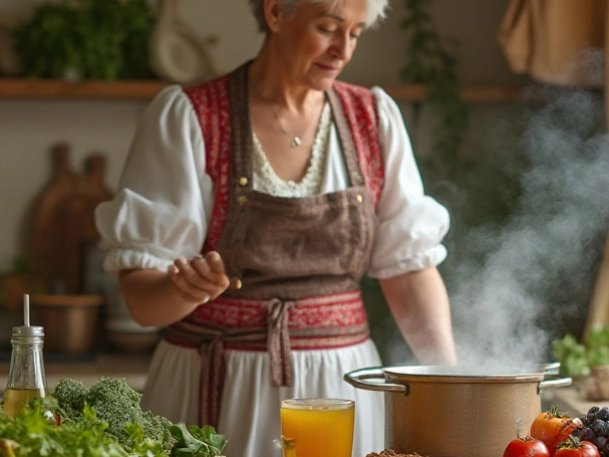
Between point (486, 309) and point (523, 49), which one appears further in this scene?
point (523, 49)

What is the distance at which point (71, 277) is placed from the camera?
436 centimetres

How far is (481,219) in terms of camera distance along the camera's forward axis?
3843mm

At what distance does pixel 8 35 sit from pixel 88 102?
0.36 m

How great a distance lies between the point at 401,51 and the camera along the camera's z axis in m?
4.40

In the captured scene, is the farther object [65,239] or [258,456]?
[65,239]

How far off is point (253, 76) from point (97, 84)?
166 cm

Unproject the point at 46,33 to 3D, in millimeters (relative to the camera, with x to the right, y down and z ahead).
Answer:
(-859, -648, 4063)

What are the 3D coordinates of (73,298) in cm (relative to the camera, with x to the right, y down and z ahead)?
(-77, 23, 405)

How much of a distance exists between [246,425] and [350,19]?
840 mm

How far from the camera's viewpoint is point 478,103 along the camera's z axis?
441 centimetres

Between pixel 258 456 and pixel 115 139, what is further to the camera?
pixel 115 139

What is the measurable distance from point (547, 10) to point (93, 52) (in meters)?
1.49

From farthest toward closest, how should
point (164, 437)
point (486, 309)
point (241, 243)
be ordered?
point (486, 309) → point (241, 243) → point (164, 437)

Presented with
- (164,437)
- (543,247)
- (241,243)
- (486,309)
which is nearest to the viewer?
(164,437)

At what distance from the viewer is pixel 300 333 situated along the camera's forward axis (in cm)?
245

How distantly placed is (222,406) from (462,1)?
7.85 ft

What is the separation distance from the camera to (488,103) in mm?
4406

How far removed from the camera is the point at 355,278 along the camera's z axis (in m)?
2.58

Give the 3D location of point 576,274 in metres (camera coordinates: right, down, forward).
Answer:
(0.85, 0.14, 3.76)

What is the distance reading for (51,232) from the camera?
172 inches

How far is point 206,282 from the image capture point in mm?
1881

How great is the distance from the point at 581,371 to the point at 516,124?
138cm
